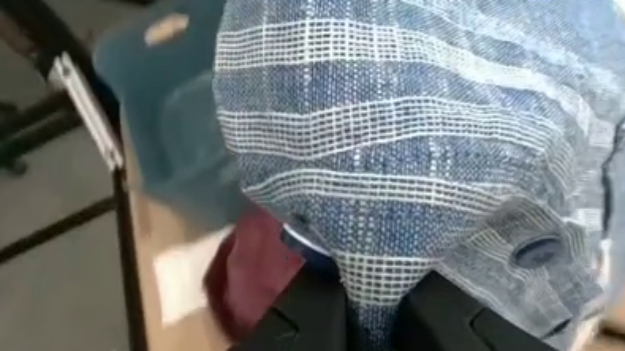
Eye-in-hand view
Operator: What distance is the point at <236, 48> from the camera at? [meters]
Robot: The depth is 0.097 m.
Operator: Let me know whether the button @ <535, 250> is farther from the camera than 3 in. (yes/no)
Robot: Yes
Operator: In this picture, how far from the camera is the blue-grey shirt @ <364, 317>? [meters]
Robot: Close to 0.084 m.
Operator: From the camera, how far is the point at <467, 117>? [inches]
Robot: The camera is 3.6 in from the point at <467, 117>.
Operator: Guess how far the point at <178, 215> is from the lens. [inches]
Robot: About 23.9 in.
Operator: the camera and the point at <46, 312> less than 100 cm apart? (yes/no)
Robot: No
